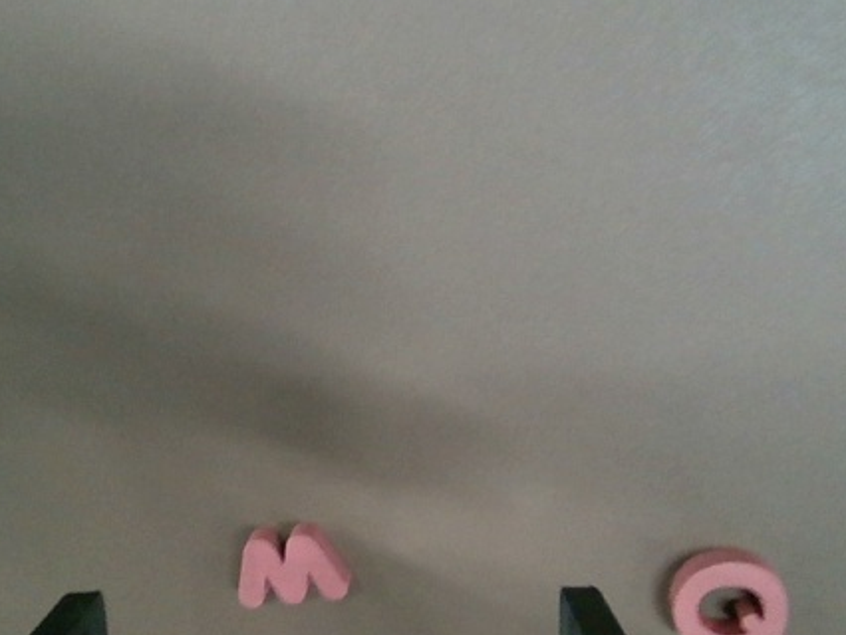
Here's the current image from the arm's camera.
(1) Which way along the image's horizontal axis does the pink zigzag foam letter seen at [308, 560] need to go to meet the small pink letter seen at [753, 630]? Reply with left or right.
Solution: right
(2) So the gripper's too far from the small pink letter seen at [753, 630] — which way should it move in the image, up or down?
Solution: down
